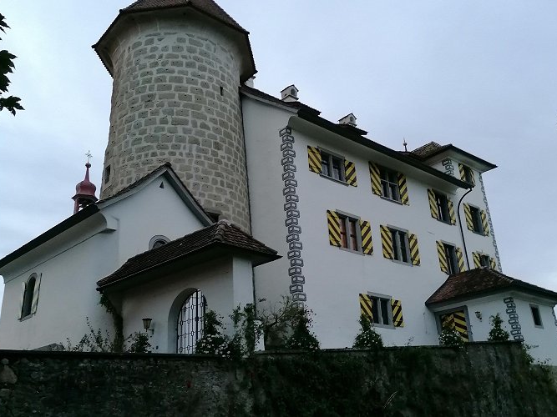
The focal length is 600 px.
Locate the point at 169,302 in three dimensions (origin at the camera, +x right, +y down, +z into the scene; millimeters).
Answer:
(-2124, 1838, 11739)

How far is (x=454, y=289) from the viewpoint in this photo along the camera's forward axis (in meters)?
22.5

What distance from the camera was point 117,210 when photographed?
1422 cm

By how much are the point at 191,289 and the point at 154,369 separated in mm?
2939

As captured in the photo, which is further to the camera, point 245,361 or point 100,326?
point 100,326

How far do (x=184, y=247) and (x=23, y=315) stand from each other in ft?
23.8

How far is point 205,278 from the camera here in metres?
10.9

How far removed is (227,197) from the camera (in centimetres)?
1918

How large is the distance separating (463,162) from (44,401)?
25.1 metres

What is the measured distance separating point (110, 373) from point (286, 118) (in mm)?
12958

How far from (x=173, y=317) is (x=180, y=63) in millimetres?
11058

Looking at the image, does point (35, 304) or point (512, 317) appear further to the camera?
point (512, 317)

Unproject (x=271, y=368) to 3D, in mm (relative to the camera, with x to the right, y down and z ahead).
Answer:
(-110, 2629, 9860)

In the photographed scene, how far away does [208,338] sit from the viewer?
31.3ft

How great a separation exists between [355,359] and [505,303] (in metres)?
11.1

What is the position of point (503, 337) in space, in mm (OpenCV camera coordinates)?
(6174, 3533, 16409)

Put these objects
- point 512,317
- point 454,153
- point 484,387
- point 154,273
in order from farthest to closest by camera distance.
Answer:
point 454,153 → point 512,317 → point 484,387 → point 154,273

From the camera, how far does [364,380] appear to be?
11.5 meters

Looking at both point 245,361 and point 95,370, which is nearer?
point 95,370

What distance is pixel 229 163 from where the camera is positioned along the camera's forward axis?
19.8 m

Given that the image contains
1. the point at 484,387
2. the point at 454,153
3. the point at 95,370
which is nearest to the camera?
the point at 95,370

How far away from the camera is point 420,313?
870 inches

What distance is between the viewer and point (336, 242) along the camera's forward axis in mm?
19480
